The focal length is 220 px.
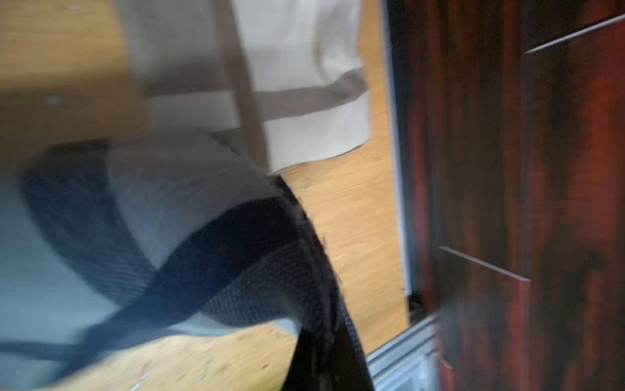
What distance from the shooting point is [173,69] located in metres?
0.198

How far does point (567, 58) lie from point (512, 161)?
91 millimetres

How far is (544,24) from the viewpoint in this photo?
0.639ft

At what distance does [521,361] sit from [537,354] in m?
0.028

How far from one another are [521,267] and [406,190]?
0.576 ft

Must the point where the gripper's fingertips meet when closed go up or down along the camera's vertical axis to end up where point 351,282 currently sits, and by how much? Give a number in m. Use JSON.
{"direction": "down", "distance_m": 0.075}

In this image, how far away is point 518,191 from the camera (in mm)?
237

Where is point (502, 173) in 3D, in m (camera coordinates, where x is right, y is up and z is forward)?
(0.213, 0.022, 0.247)

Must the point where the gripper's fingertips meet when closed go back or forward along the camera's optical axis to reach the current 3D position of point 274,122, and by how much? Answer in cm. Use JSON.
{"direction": "forward", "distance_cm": 14.3}

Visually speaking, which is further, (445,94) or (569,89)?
(445,94)

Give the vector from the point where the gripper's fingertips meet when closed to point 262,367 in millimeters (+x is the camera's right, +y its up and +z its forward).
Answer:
(-69, -161, 192)

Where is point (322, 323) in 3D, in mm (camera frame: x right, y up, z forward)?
(3, -42, 77)

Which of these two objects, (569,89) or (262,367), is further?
(262,367)

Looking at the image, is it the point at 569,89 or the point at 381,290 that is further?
the point at 381,290

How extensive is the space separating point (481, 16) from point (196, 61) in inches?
11.80

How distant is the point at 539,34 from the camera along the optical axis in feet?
0.653

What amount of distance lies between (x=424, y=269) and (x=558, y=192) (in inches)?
8.95

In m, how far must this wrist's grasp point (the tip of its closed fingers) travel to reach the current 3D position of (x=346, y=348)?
0.029

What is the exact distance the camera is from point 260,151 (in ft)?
0.780

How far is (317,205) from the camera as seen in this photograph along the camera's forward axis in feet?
0.973

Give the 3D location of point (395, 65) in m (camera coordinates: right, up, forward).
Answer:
(0.129, 0.189, 0.346)

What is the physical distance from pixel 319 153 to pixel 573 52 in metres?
0.239

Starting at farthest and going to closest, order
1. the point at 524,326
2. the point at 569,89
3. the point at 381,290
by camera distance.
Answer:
the point at 381,290 > the point at 524,326 > the point at 569,89

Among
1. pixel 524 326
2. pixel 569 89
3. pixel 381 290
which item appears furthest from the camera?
pixel 381 290

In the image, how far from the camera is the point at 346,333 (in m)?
0.073

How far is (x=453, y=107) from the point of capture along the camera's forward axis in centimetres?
28.3

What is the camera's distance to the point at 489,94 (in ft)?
0.800
